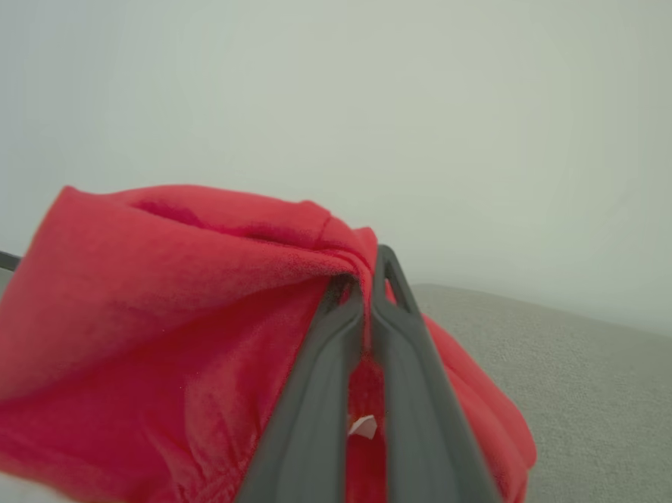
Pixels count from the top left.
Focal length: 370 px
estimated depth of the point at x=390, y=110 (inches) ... 19
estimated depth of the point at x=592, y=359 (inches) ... 16
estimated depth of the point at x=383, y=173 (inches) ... 21
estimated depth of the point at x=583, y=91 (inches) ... 16
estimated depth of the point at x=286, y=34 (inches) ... 19
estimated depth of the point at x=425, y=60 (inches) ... 18
